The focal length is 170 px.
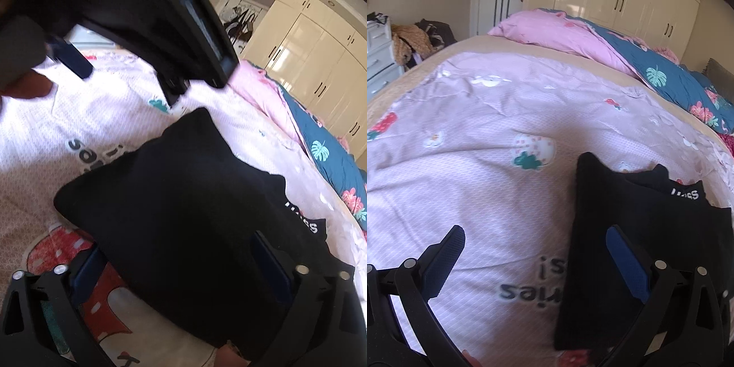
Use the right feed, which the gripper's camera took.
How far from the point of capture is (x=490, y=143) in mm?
221

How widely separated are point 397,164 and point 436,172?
0.215 feet

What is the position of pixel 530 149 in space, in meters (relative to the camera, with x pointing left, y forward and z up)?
(0.026, 0.227, 0.046)

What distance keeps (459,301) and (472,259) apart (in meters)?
0.047

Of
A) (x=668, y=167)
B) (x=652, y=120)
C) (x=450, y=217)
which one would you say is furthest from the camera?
(x=652, y=120)

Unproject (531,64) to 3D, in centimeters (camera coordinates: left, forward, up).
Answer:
(4.0, 35.8, 29.3)

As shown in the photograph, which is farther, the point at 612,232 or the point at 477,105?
the point at 477,105

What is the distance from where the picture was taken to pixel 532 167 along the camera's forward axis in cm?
21.5

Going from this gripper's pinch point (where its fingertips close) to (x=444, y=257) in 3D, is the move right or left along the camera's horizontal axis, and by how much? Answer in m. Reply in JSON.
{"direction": "left", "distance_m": 0.042}

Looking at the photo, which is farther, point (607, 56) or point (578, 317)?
point (607, 56)

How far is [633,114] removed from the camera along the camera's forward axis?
386mm

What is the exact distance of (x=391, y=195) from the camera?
0.144 metres

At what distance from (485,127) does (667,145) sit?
0.406m

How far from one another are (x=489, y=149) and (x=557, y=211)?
11.3 cm

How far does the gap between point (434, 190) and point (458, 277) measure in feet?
0.332

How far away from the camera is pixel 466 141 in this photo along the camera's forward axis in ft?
0.704

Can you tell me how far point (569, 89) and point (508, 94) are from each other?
5.70 inches

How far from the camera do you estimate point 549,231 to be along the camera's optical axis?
183 mm

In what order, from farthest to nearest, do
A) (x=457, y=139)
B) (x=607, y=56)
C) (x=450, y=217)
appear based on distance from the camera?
(x=607, y=56) → (x=457, y=139) → (x=450, y=217)

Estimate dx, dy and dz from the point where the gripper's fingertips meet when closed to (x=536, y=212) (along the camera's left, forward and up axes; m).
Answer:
(0.003, 0.059, 0.000)

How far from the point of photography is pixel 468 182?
0.595 ft

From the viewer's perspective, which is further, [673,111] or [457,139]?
[673,111]

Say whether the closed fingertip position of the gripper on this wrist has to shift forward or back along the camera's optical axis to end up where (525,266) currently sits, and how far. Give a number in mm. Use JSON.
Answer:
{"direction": "forward", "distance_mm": 26}

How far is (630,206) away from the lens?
0.693 ft

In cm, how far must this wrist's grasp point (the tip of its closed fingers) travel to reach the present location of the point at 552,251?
5.9

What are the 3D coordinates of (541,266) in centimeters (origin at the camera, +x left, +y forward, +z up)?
(0.7, 16.1, -8.3)

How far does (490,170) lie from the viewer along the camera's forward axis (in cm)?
18.7
